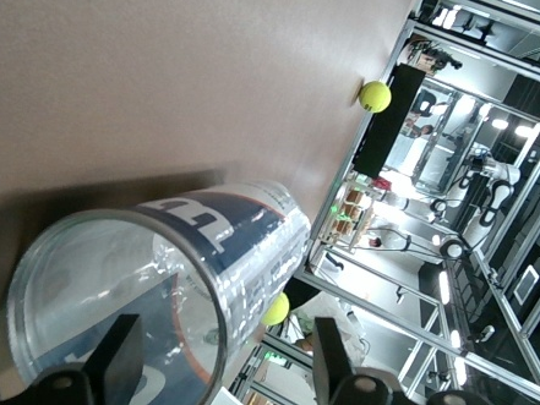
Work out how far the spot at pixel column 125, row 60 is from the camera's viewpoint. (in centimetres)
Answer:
15.9 centimetres.
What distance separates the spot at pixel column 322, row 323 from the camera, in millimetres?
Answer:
155 millimetres.
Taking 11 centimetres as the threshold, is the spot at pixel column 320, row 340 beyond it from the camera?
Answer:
Yes.
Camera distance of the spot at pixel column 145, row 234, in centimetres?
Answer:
20.1 centimetres.
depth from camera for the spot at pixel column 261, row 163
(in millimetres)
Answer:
428 millimetres.
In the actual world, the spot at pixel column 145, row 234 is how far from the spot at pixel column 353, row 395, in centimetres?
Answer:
11.9 centimetres.
